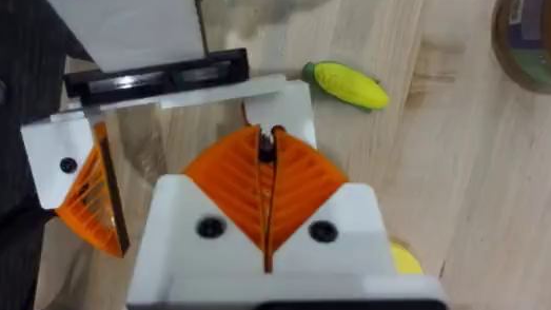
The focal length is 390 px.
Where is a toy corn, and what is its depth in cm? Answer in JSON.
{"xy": [349, 84], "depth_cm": 38.0}
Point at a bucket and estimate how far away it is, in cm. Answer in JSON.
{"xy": [547, 24], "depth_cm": 32.5}
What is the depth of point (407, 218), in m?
0.430
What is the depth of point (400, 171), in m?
0.424
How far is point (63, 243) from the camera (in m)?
0.430
